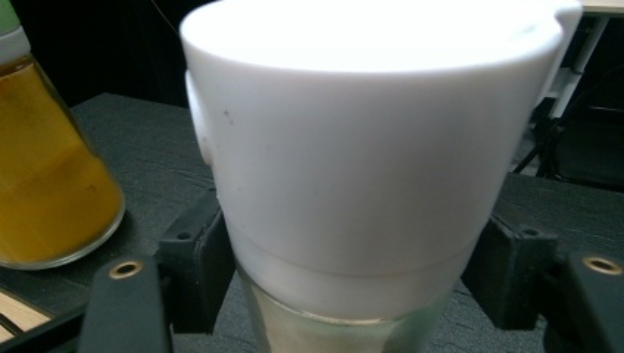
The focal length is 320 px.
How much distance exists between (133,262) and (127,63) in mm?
1639

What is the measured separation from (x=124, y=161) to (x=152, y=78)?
4.450 ft

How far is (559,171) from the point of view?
0.89 meters

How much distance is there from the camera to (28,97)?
154mm

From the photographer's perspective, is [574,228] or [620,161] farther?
[620,161]

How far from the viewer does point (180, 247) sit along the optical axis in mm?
67

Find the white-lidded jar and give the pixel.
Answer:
[361, 169]

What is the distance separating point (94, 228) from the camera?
194 mm

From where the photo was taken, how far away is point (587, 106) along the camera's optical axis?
988mm

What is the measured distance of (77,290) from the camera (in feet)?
0.59

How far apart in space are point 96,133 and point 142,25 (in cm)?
122.6

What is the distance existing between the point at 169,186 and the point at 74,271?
8.6cm

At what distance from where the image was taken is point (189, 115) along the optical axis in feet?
1.15

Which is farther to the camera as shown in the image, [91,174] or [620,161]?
[620,161]

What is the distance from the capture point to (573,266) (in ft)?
0.20

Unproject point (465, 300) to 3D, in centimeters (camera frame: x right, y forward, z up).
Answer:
(8.4, 17.2, -6.7)

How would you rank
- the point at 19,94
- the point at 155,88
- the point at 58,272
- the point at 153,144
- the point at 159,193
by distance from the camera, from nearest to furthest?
the point at 19,94, the point at 58,272, the point at 159,193, the point at 153,144, the point at 155,88

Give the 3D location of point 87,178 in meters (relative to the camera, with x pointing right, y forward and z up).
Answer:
(-0.131, 0.186, -0.001)
